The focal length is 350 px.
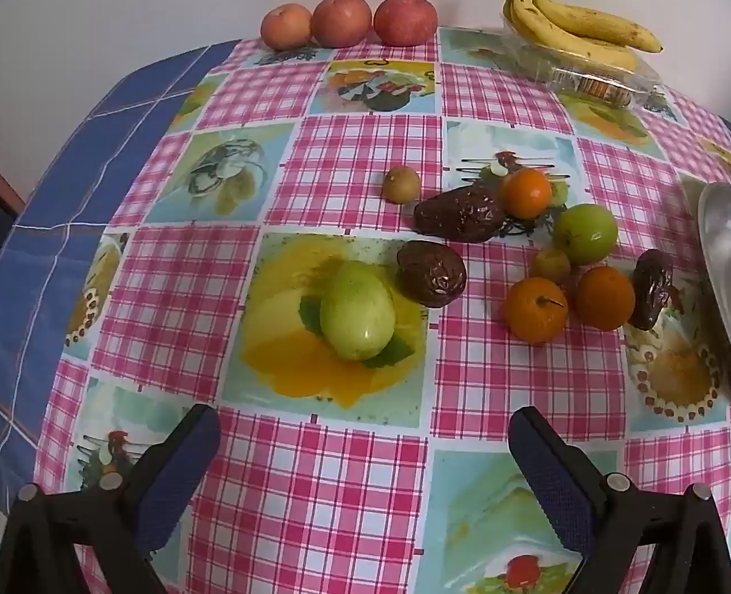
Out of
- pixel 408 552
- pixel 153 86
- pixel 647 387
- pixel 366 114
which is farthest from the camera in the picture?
pixel 153 86

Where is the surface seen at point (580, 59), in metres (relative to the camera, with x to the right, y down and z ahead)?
(0.214, -0.237, 0.234)

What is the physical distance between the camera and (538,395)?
0.169 meters

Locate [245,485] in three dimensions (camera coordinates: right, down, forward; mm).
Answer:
(-65, 102, 160)

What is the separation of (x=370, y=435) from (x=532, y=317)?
0.103 metres

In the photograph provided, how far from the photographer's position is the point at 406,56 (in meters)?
0.331

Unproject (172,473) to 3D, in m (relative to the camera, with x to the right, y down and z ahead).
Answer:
(-0.048, 0.044, 0.069)

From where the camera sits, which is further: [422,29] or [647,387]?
[422,29]

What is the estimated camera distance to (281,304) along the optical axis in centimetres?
20.7

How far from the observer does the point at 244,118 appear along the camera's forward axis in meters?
0.294

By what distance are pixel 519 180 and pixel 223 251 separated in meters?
0.204

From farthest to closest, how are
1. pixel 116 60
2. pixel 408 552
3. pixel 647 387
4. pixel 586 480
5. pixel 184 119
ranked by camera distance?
pixel 116 60
pixel 184 119
pixel 647 387
pixel 408 552
pixel 586 480

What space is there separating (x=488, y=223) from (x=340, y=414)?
0.445 feet

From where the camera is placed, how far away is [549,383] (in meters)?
0.172

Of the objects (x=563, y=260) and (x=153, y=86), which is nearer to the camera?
(x=563, y=260)

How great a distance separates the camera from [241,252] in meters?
0.225

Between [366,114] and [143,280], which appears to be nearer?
[143,280]

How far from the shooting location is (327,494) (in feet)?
0.512

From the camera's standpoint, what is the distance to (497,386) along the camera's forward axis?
6.86 inches

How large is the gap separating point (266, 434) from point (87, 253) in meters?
0.247

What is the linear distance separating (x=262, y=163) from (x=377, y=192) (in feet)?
0.336

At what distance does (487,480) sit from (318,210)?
0.652ft

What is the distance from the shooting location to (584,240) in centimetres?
17.5
